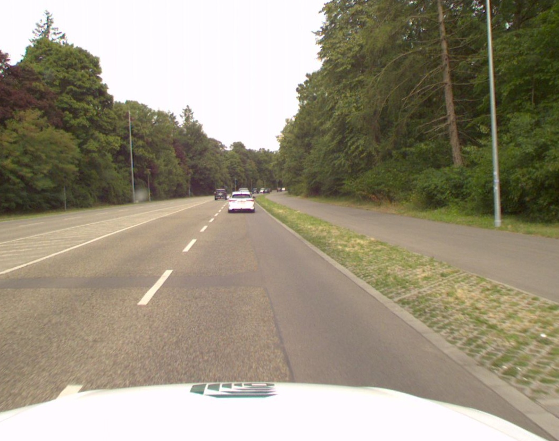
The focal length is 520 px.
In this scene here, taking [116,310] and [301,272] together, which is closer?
[116,310]

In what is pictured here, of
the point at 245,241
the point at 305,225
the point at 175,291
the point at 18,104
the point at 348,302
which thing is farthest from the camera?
the point at 18,104

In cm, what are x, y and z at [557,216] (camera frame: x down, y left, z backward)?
(-16, -803, -1620)

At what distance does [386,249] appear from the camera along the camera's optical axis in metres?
12.5

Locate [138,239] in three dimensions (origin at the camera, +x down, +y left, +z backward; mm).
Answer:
(596, 4545, -15947)

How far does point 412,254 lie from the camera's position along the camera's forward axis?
1142cm

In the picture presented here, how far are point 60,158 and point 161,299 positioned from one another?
40403mm

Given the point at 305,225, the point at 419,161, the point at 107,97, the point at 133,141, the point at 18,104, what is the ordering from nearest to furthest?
the point at 305,225 → the point at 419,161 → the point at 18,104 → the point at 107,97 → the point at 133,141

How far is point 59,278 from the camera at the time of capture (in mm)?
8916

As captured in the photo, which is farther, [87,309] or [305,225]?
[305,225]

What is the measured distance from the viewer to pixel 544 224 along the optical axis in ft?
52.1

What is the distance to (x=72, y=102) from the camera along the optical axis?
51.4 m

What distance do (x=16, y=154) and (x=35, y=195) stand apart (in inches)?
256

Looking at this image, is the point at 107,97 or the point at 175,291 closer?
the point at 175,291

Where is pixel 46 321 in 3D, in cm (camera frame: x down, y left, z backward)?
(120, 283, -602)

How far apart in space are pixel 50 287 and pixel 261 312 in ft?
12.4

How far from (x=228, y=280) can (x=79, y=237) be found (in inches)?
409

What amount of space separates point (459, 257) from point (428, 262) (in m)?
0.98

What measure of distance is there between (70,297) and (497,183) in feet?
44.7

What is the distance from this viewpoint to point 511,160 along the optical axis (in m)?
18.0

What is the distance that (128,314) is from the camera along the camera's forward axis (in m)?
6.39

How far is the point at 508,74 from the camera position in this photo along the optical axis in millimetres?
28311

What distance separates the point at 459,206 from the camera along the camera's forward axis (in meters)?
23.2
